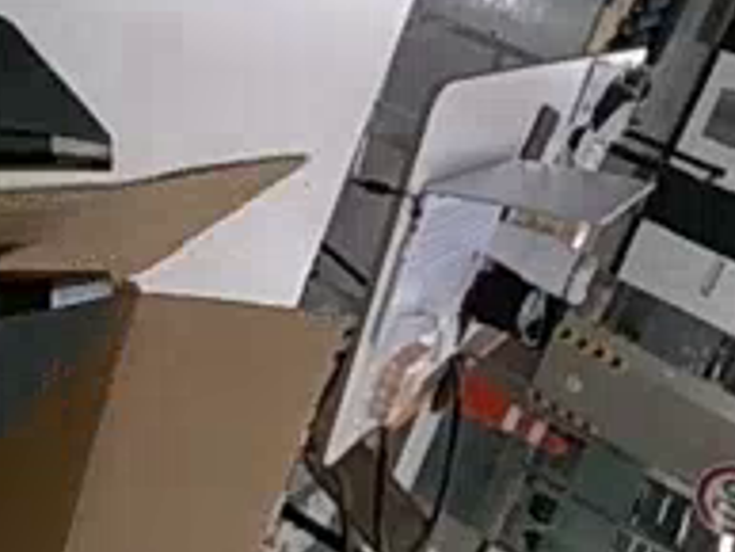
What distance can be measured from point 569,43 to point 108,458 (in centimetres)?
387.9

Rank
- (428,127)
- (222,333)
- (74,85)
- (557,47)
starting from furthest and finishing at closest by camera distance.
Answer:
(557,47) > (428,127) > (74,85) > (222,333)

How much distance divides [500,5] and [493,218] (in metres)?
1.829

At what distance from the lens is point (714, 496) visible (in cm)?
464.9

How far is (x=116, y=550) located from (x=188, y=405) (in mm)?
57

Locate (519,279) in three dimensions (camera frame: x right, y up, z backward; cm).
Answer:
(28.3, -0.6, -150.9)

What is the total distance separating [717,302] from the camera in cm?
1016.0

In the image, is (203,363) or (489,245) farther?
(489,245)

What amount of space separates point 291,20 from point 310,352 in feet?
0.724

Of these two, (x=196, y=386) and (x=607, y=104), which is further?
(x=607, y=104)

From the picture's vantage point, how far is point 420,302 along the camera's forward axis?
4.017 feet

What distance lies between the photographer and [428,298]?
4.124 ft

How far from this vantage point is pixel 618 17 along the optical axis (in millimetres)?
4256

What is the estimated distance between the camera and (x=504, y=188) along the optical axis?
109.2 cm

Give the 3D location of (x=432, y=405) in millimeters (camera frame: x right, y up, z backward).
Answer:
(392, -760, -4924)

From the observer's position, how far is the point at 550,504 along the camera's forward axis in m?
11.463

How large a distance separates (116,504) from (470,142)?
92.0 cm

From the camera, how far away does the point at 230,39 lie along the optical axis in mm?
415

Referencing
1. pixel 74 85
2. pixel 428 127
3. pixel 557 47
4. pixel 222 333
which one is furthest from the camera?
pixel 557 47

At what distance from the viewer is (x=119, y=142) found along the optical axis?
15.17 inches

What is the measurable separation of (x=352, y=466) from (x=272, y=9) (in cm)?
185.7

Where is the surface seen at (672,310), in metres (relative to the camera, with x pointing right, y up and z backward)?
(3.967, -0.447, -10.461)
